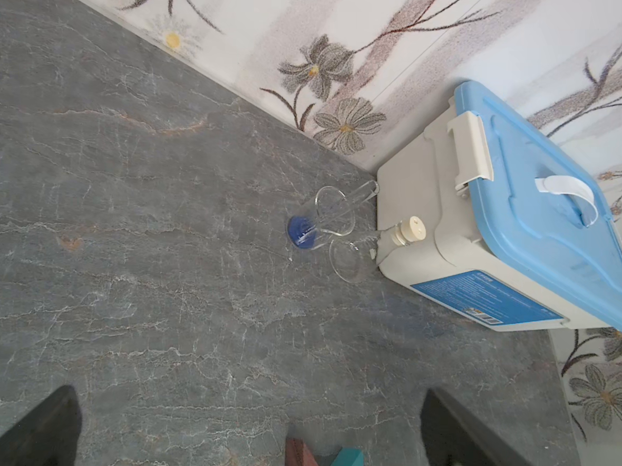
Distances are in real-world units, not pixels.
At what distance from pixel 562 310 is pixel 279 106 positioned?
456 mm

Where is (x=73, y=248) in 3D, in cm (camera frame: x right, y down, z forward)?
(-21.3, 1.4, 28.5)

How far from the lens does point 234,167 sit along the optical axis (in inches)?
16.99

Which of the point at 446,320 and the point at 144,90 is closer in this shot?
the point at 144,90

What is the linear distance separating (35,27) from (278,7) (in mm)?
279

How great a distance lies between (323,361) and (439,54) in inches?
15.35

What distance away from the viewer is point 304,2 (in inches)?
16.48

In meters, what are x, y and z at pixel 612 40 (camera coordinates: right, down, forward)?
(0.348, -0.216, 0.476)

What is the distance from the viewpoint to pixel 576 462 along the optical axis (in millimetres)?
676

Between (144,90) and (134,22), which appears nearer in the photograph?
(144,90)

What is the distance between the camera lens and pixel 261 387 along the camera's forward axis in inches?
14.26

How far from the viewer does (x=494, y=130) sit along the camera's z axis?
1.550ft

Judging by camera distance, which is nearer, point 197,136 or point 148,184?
point 148,184

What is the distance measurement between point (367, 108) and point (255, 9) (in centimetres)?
21.5

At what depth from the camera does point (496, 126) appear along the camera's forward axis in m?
0.48

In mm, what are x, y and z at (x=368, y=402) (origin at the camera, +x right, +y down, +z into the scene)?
(60, 183, 444)

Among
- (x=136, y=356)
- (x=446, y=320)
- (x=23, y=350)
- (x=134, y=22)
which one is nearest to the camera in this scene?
(x=23, y=350)

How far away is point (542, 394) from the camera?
0.69 m

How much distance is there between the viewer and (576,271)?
464 mm

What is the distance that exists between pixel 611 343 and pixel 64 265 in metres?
0.94

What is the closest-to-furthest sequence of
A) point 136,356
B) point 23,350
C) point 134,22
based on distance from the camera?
point 23,350, point 136,356, point 134,22

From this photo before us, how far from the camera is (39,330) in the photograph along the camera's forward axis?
0.828 ft

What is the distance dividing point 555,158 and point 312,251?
1.203ft
